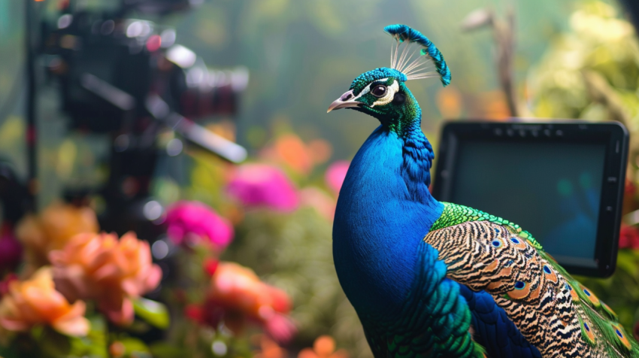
1. Which is at a greater distance from the camera, the spot at pixel (412,203) or the orange flower seen at (106,271)?
a. the orange flower seen at (106,271)
b. the spot at pixel (412,203)
a
2. Tell me whether the video monitor seen at (543,183) is closer to the camera than the spot at pixel (38,246).
a. No
b. Yes
b
3. From where this photo was taken, how far away is the spot at pixel (410,226)?
a. 55.5 cm
b. 106.7 cm
c. 15.0 cm
d. 28.8 cm
a
